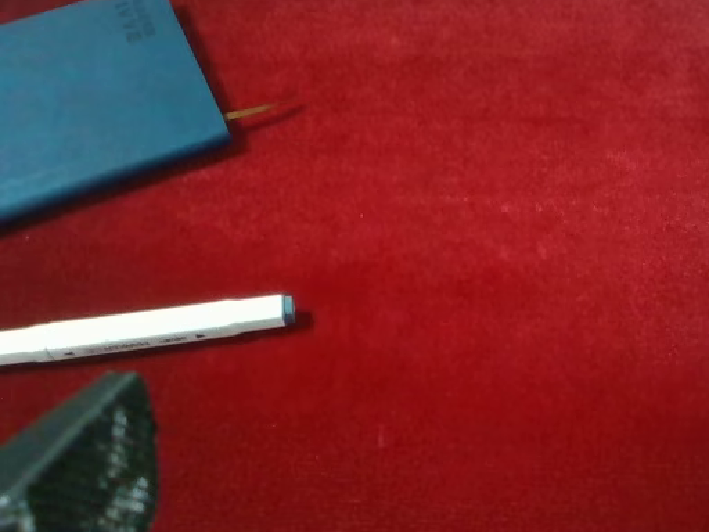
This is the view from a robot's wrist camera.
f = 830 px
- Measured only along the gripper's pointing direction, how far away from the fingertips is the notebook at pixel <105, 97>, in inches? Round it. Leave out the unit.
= 16
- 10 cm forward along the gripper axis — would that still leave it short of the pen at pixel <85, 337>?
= yes
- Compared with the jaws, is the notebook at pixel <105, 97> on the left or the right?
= left
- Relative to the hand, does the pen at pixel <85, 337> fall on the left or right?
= left
